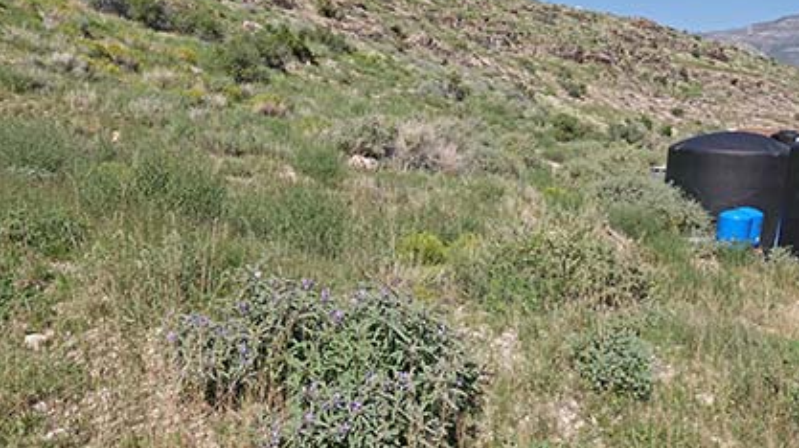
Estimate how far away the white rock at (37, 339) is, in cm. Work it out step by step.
Edges: (22, 342), (52, 338)
Real size ≈ 16.8 cm
Size in the image = √((52 − 22)² + (342 − 338)²) = 30 px
Focal length ≈ 580 px
Depth = focal length × real size ÷ size in the image = 580 × 16.8 ÷ 30 = 324.8 cm
